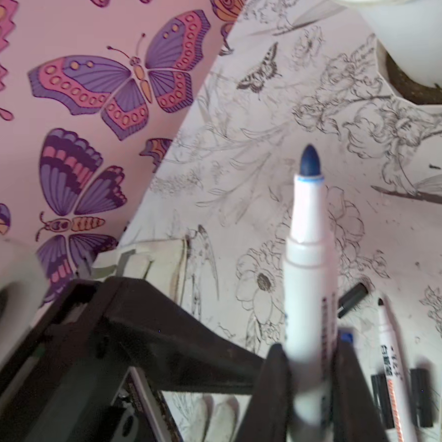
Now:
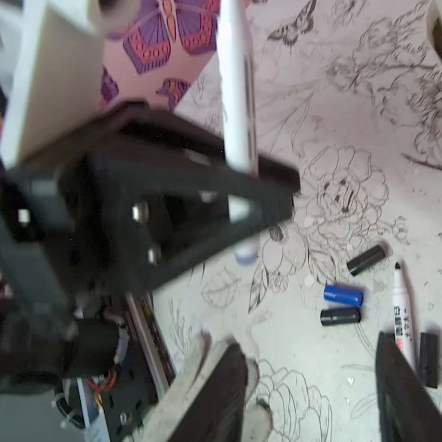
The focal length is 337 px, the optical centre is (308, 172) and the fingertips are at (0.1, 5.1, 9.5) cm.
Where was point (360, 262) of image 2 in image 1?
[345, 302]
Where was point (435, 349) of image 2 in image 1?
[427, 384]
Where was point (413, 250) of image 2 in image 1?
[394, 283]
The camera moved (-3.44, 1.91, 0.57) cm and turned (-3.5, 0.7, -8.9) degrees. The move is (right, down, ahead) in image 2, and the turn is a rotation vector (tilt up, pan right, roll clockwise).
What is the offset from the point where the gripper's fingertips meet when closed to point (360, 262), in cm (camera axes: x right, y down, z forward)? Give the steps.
Same point in image 1: (345, 302)
Lens distortion: small
With the camera's turn undone = (345, 302) rotated by (3.5, -0.7, 8.9) degrees = (322, 283)
Parallax in x = 322 - 360 = -38 px
Pixels from centre = 322 - 308 = 14 px
Depth = (focal length * move right - pixels from centre * move ahead) / parallax = (337 * (-3.44) - 14 * 0.57) / (-38) = (-1159.28 - 7.98) / (-38) = -1167.26 / (-38) = 30.7 cm
Right of the camera ≈ 4.8 cm
Down from the camera ≈ 7.7 cm
Offset = (right, down, depth) - fingertips = (4.8, 7.7, 30.7) - (0.1, 5.1, 9.5) = (4.7, 2.6, 21.2) cm
Between the fingers? no
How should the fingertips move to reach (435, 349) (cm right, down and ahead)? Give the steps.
Same point in image 1: (427, 384)
Lens distortion: small
With the camera's turn undone = (427, 384) rotated by (3.5, -0.7, 8.9) degrees = (387, 370)
Parallax in x = 387 - 435 = -48 px
Pixels from centre = 387 - 308 = 79 px
Depth = (focal length * move right - pixels from centre * move ahead) / parallax = (337 * (-3.44) - 79 * 0.57) / (-48) = (-1159.28 - 45.03) / (-48) = -1204.31 / (-48) = 25.1 cm
Right of the camera ≈ 9.5 cm
Down from the camera ≈ 12.3 cm
Offset = (right, down, depth) - fingertips = (9.5, 12.3, 25.1) - (0.1, 5.1, 9.5) = (9.4, 7.2, 15.6) cm
Between the fingers? no
